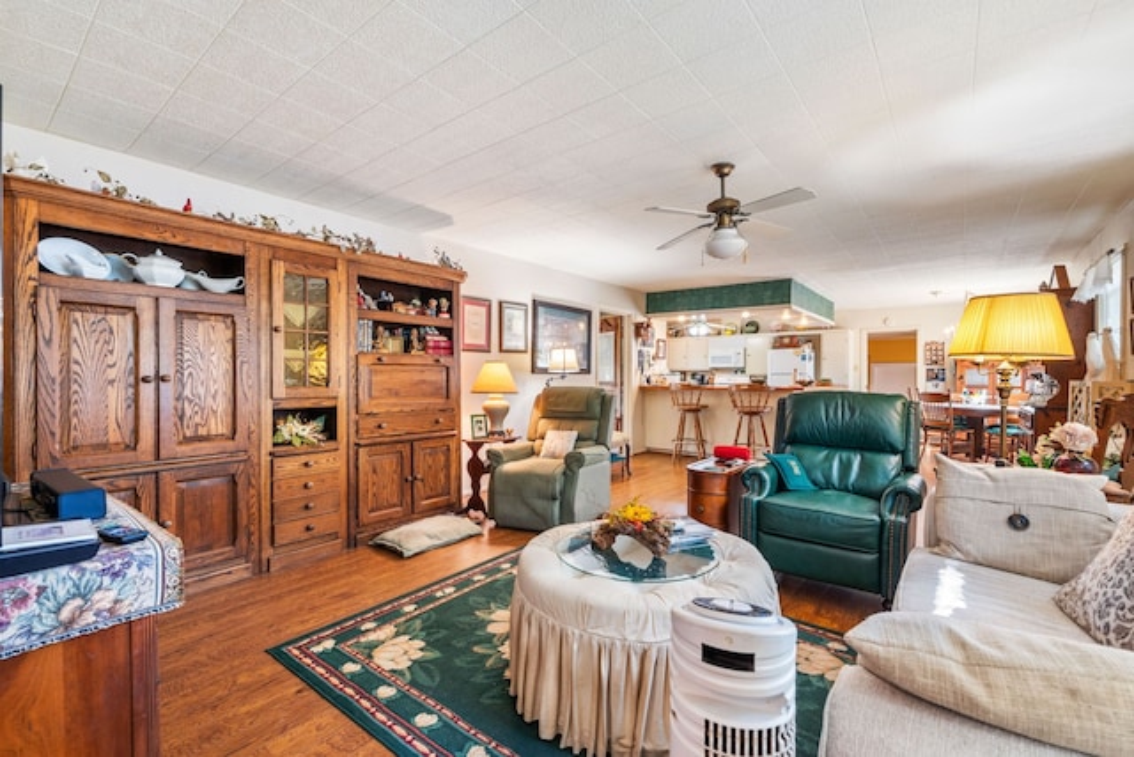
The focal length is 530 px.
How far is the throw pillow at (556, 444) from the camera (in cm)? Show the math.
Edges: (541, 444), (575, 444)
Real size ≈ 27.6 cm
Apparent size = 575 − 541 = 34 px
Distance = focal length × real size ÷ apparent size = 530 × 27.6 ÷ 34 = 430.2 cm
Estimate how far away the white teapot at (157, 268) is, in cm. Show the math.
Edges: (125, 263), (184, 271)
Real size ≈ 31.7 cm
Apparent size = √((184 − 125)² + (271 − 263)²) = 60 px
Distance = focal length × real size ÷ apparent size = 530 × 31.7 ÷ 60 = 280.0 cm
